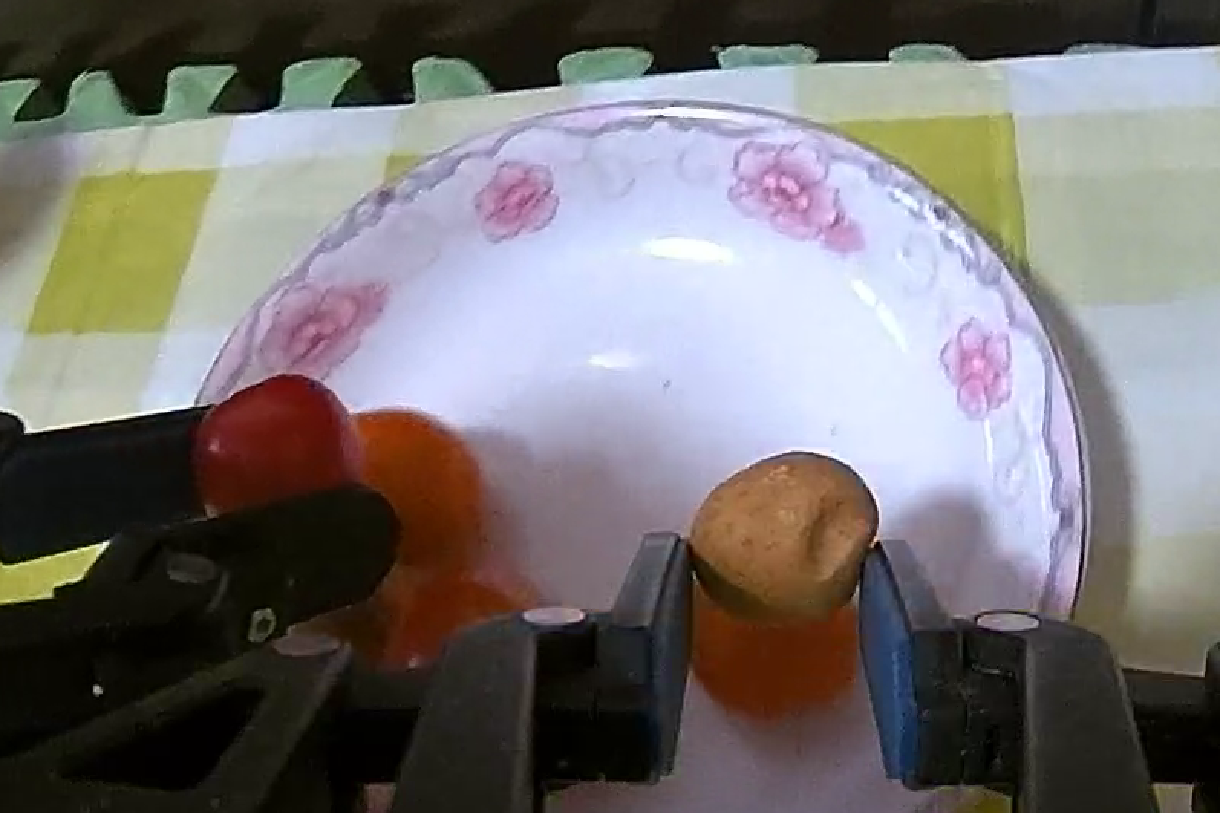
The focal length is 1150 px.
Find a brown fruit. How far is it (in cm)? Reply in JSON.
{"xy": [778, 539], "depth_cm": 13.9}
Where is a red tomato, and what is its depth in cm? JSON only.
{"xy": [277, 443], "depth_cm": 16.2}
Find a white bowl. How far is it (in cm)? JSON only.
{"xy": [643, 297], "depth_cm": 25.4}
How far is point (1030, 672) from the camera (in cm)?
9.0
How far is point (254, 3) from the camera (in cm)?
31.1
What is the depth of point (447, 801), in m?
0.067
